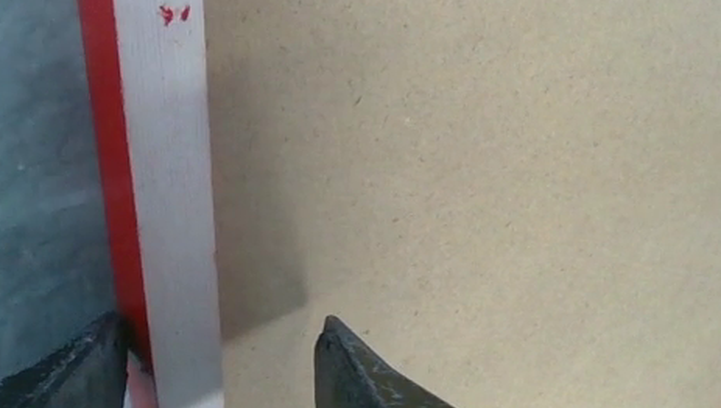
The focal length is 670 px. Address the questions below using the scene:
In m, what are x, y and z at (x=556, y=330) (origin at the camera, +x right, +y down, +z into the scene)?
(0.066, 0.044, 0.244)

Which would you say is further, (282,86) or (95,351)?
(282,86)

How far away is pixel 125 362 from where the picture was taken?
0.14m

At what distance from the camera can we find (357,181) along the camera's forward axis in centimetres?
16.4

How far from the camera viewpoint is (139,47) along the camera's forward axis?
115mm

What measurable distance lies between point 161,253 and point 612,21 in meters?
0.14

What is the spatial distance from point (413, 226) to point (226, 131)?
0.06m

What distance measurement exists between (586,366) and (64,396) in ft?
0.72

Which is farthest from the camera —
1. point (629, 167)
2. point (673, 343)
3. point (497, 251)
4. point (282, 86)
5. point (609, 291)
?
point (673, 343)

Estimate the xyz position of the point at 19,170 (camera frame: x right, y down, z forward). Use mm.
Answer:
(-64, -7, 118)

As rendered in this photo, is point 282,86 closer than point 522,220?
Yes

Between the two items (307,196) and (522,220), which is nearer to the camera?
(307,196)

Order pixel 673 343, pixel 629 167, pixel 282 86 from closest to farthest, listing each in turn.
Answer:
1. pixel 282 86
2. pixel 629 167
3. pixel 673 343

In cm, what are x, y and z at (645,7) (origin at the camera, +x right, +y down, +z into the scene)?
(7.7, -5.4, 20.4)

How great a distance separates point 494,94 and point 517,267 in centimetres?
6.0

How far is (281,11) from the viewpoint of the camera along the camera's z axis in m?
0.14

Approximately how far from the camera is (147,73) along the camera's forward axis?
117 millimetres

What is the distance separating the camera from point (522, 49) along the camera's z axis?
18.1 cm

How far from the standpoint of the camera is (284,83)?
0.467 feet

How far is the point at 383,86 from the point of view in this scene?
6.24 inches

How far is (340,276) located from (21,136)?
8.6cm

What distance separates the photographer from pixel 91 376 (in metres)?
0.11

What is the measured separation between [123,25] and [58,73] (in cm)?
1.7
